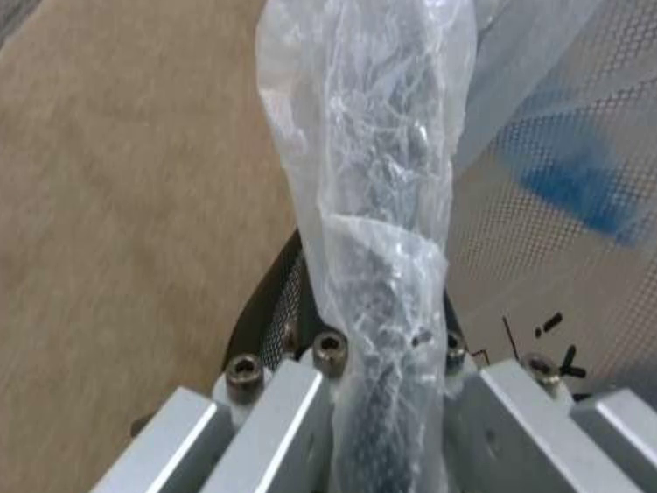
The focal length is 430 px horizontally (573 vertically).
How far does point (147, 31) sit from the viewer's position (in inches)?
18.31

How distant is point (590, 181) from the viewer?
0.210 meters

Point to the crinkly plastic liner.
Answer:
[375,218]

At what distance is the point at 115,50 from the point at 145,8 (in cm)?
5.7

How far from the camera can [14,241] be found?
0.357 metres

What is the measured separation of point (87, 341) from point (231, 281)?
0.419ft

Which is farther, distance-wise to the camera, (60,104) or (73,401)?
(60,104)

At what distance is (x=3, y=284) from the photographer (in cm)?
34.4

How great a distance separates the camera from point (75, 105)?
0.412 m

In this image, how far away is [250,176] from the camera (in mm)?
454

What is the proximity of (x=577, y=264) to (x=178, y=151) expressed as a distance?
0.361 m

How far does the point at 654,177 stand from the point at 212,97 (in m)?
0.400

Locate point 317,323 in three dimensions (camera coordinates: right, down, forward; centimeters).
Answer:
(-0.3, 1.5, 10.9)

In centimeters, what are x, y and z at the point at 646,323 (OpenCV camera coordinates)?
(15.3, 2.8, 20.6)

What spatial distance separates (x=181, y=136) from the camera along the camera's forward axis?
441mm

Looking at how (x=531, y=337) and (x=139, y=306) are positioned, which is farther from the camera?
(x=139, y=306)

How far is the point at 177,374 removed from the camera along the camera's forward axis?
37.1cm

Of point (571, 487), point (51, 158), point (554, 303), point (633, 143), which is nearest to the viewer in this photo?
point (571, 487)
